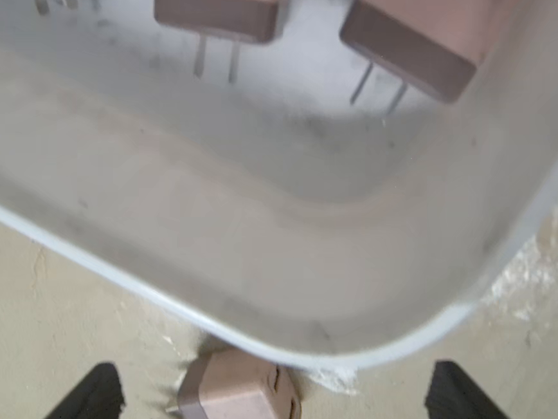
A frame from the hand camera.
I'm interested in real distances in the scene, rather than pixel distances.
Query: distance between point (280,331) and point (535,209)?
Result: 75 millimeters
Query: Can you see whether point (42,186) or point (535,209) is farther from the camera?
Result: point (42,186)
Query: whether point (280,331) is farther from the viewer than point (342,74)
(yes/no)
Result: no
